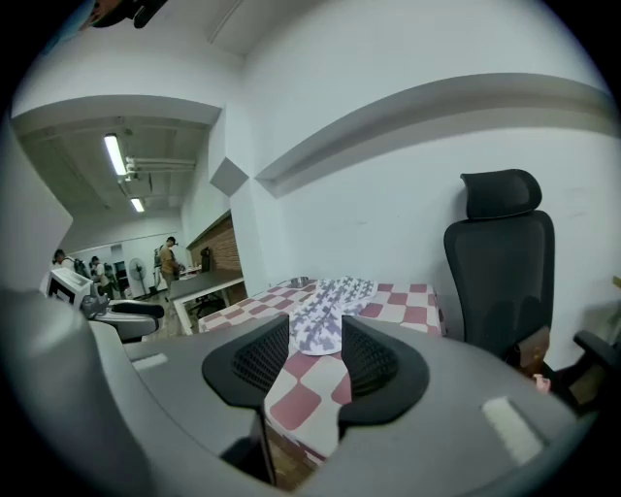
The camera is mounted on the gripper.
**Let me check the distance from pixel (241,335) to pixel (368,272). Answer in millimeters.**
They're about 668 millimeters apart.

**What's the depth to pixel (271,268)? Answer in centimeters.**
Somewhere near 92.8 centimeters.

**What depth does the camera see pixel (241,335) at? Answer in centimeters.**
6.9 centimeters or so.

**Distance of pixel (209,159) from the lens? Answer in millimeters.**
Somewhere near 927 millimeters.

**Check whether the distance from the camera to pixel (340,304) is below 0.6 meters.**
Yes.

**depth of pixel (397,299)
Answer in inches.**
Around 17.8 inches.

